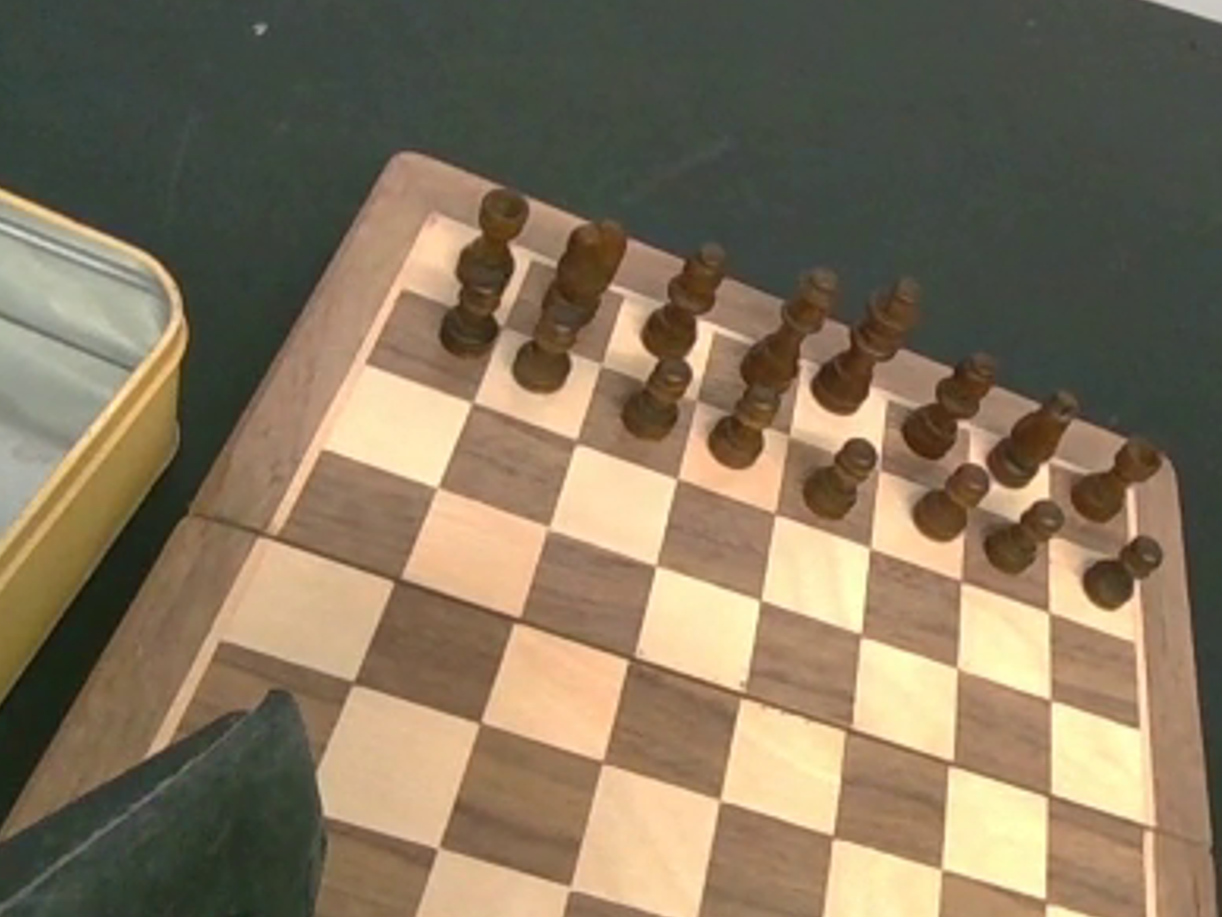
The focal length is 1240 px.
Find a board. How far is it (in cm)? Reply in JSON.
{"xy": [732, 761], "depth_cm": 30.9}
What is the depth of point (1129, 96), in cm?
64.2
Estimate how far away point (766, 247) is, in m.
0.46
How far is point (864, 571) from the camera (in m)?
0.36
